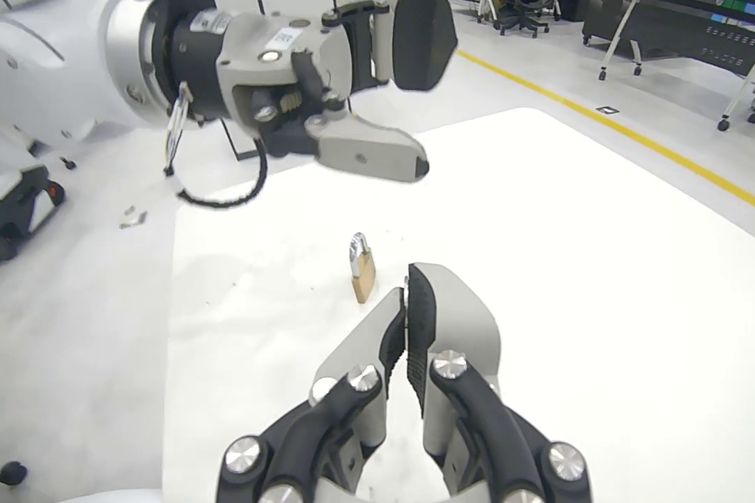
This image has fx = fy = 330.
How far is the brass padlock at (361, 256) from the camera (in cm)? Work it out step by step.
True size ≈ 6.5 cm
Opposite edges: (359, 232), (366, 301)
Size in the image = √((366 − 359)² + (301 − 232)²) = 69 px
Distance = focal length × true size / size in the image = 330 × 6.5 / 69 = 31.1 cm
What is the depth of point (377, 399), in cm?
7.8
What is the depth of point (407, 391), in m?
0.252
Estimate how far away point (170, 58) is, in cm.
16.3
